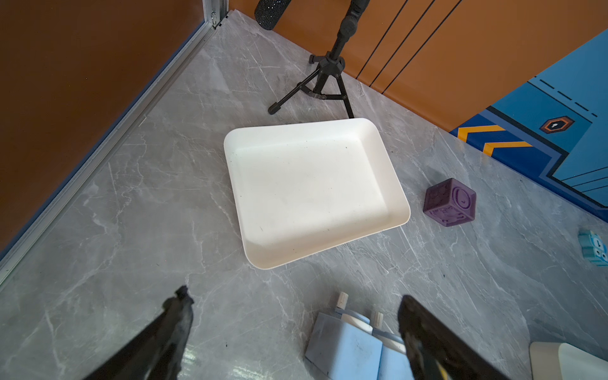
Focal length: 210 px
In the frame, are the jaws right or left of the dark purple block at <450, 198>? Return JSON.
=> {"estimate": "left"}
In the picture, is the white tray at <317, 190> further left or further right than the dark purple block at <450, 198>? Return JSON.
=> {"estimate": "left"}
